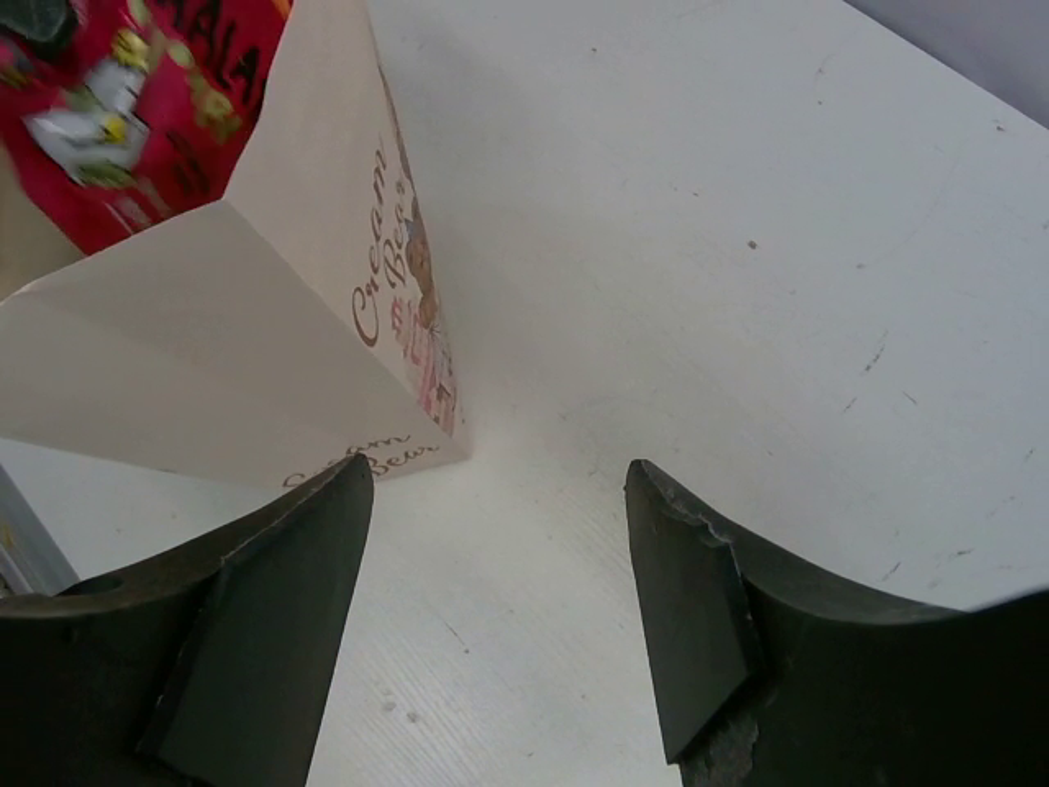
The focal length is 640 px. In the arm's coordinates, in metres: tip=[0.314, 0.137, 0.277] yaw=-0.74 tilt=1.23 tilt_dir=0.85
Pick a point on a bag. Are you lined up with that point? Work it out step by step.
Bag: at (256, 340)
Where the gripper would land if lowered vertically: (539, 573)
Error right in the picture ≈ -0.080 m
Error up in the picture ≈ 0.052 m
Picture right, in the arm's axes = (cos(yaw), sin(yaw)) = (cos(-0.74), sin(-0.74)) = (0.738, -0.674)
Picture up, in the arm's axes = (-sin(yaw), cos(yaw)) = (0.674, 0.738)
Move = error right × picture right + error up × picture up = -0.080 × (0.738, -0.674) + 0.052 × (0.674, 0.738) = (-0.024, 0.092) m
Goal = tip + move = (0.314, 0.137) + (-0.024, 0.092) = (0.290, 0.229) m
Length of the move = √((-0.024)² + 0.092²) = 0.095 m
Lined up (within 0.02 m)? 0.095 ≥ 0.02, so no
